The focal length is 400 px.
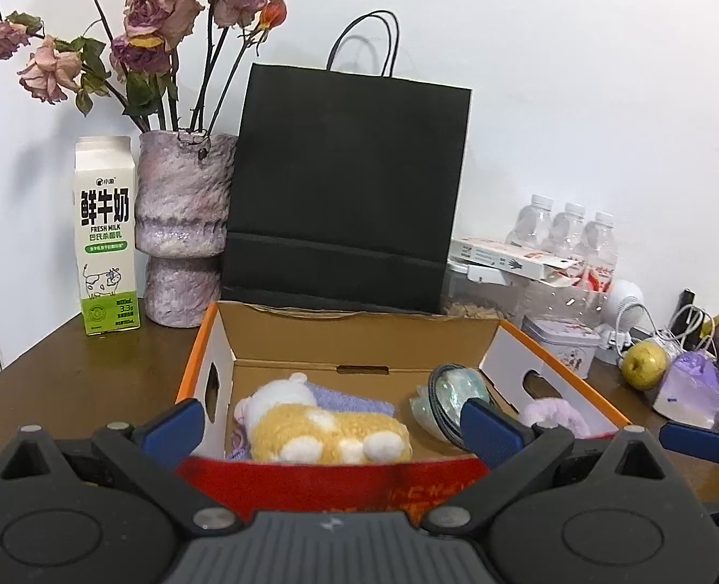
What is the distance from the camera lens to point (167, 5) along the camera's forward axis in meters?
0.268

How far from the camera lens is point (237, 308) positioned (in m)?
0.384

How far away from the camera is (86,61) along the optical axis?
34.2 centimetres

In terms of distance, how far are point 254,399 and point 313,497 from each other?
99 millimetres

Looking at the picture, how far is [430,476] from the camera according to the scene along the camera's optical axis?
20.6 cm

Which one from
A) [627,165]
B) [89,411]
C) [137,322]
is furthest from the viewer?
[627,165]

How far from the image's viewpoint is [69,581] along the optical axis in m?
0.033

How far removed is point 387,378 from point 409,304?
9.2 centimetres

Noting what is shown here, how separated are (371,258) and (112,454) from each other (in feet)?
1.287

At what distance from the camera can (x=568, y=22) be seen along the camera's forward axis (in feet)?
1.524

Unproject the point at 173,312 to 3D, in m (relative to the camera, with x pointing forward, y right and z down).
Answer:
(0.456, -0.228, 0.025)

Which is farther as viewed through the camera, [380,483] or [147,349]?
[147,349]

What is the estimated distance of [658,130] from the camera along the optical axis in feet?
1.698

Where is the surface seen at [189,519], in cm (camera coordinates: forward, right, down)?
(5.5, -2.8, 3.8)

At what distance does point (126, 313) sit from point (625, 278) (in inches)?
30.44

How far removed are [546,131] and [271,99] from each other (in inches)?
15.64

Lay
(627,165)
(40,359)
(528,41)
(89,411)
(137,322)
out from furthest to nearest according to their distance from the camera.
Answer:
(627,165)
(528,41)
(137,322)
(40,359)
(89,411)

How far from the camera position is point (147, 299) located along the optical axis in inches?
18.15

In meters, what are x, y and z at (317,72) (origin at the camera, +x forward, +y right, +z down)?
(0.399, -0.043, -0.246)

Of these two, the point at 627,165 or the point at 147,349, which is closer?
the point at 147,349

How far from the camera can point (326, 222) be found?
441 millimetres

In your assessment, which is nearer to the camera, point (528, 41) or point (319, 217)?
point (319, 217)

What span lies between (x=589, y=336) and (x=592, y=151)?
291 mm
